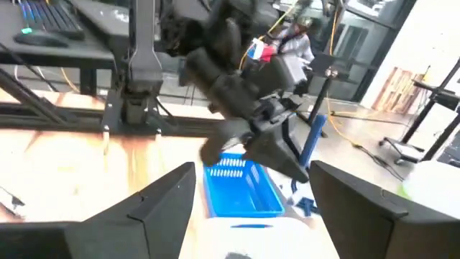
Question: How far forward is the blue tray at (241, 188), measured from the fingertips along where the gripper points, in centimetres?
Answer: 29.6

